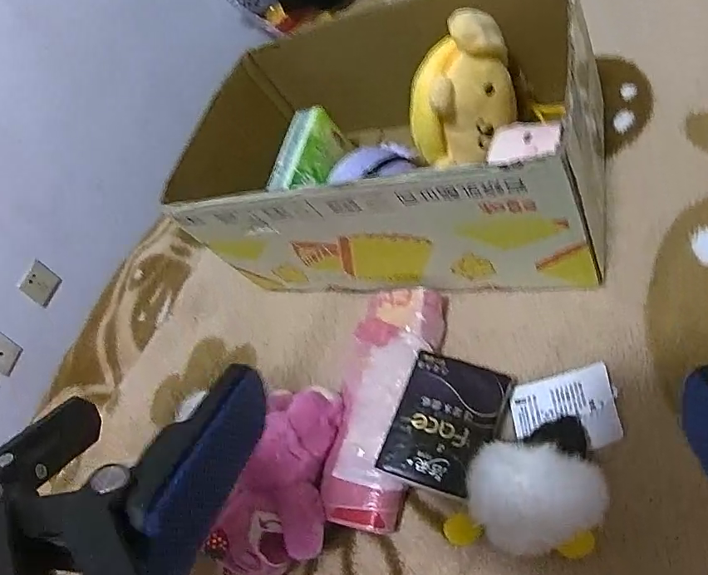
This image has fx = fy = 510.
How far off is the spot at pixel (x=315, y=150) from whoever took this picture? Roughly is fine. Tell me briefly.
Depth: 34 cm.
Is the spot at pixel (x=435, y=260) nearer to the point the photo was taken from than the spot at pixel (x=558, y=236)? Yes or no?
no
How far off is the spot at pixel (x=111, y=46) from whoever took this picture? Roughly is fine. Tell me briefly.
Its depth is about 105 cm.
